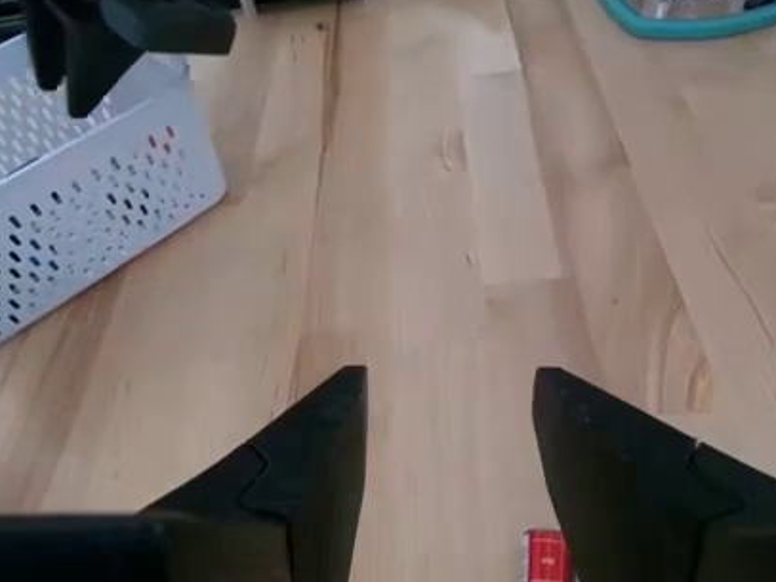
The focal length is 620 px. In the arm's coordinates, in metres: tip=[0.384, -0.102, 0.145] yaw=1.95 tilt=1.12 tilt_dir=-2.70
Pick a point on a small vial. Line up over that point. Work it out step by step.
Small vial: at (544, 575)
Going straight down, the gripper lands: below the image
Gap right in the image ≈ 0.022 m
Gap up in the image ≈ 0.015 m
Image right, in the arm's axes = (cos(yaw), sin(yaw)) = (cos(1.95), sin(1.95)) = (-0.370, 0.929)
Image up, in the arm's axes = (-sin(yaw), cos(yaw)) = (-0.929, -0.370)
Move = gap right × image right + gap up × image up = 0.022 × (-0.370, 0.929) + 0.015 × (-0.929, -0.370) = (-0.022, 0.015) m
Target = tip + move = (0.384, -0.102) + (-0.022, 0.015) = (0.362, -0.087) m
Length of the move = √((-0.022)² + 0.015²) = 0.027 m
Lined up before moving (within 0.02 m)? 0.027 ≥ 0.02, so no
